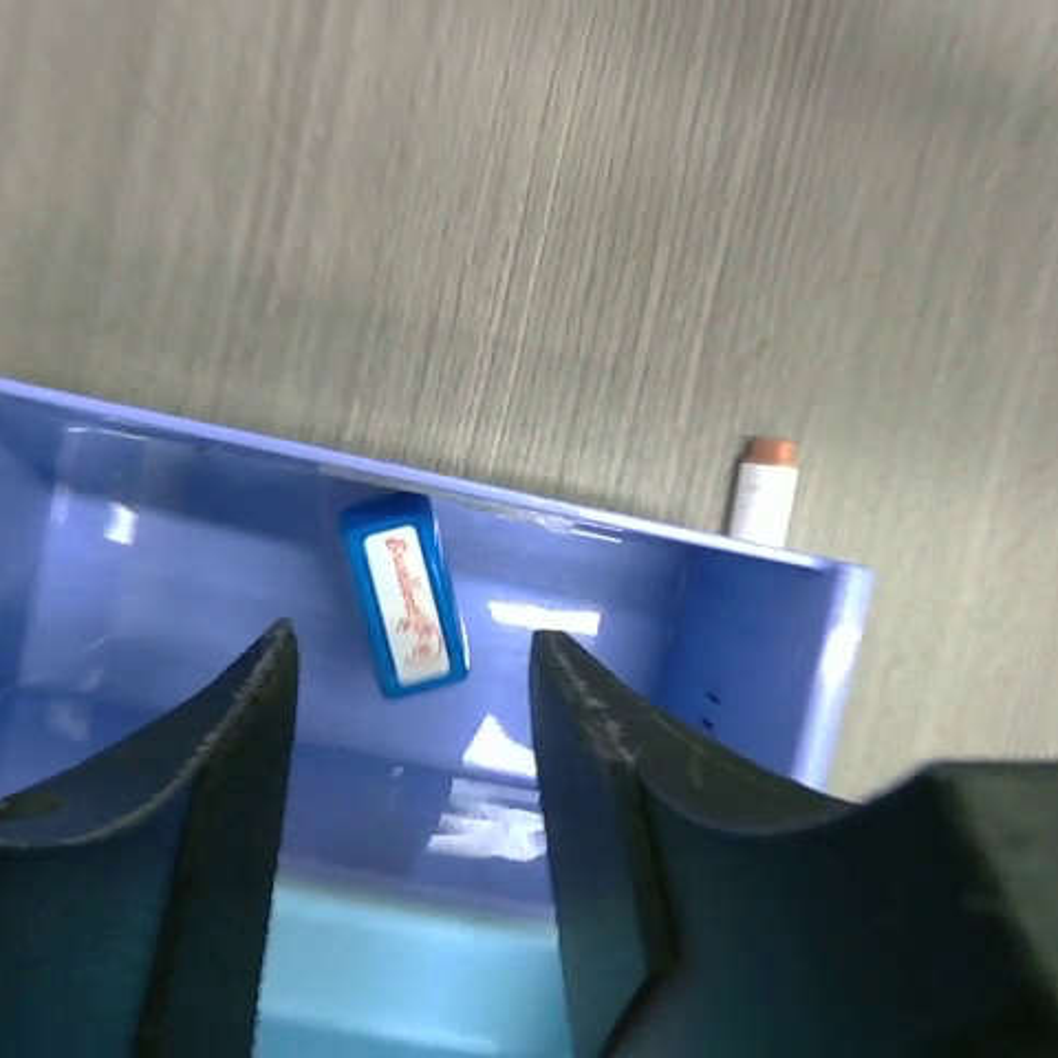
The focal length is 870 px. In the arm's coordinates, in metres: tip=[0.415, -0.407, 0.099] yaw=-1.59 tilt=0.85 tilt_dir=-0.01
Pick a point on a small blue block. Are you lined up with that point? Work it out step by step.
Small blue block: pixel (404, 596)
Going straight down, the gripper lands at: (422, 627)
Offset right in the image ≈ -0.003 m
Offset up in the image ≈ 0.006 m
Image right, in the arm's axes = (cos(yaw), sin(yaw)) = (cos(-1.59), sin(-1.59)) = (-0.019, -1.000)
Image up, in the arm's axes = (-sin(yaw), cos(yaw)) = (1.000, -0.019)
Move = offset right · image right + offset up · image up = -0.003 · (-0.019, -1.000) + 0.006 · (1.000, -0.019) = (0.006, 0.003) m
Goal = tip + move = (0.415, -0.407) + (0.006, 0.003) = (0.421, -0.404) m
Distance to move = √(0.006² + 0.003²) = 0.007 m
Lined up (within 0.02 m)? 0.007 < 0.02, so yes
